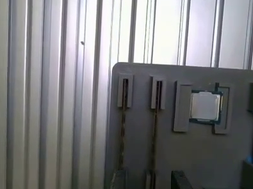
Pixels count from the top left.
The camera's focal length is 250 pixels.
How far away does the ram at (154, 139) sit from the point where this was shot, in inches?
11.4 inches

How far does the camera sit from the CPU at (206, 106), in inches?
11.1 inches

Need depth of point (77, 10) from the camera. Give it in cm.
29.7 centimetres

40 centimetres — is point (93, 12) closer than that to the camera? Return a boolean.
True

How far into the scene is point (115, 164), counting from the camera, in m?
0.294 metres

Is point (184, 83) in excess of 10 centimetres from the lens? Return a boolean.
True

